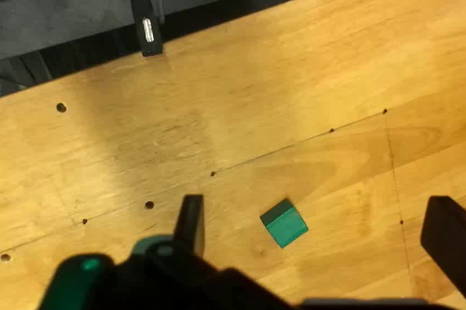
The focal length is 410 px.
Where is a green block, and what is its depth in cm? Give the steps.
Position in the image: (284, 223)
Edge pixels: (273, 207), (295, 239)
Span in the image = √((295 − 273)² + (239 − 207)²) = 39 px
Actual span ≈ 4.6 cm
Depth = focal length × actual span / span in the image = 410 × 4.6 / 39 = 48.4 cm
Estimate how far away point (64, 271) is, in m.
0.104
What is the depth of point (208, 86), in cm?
41.5
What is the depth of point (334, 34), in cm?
42.7
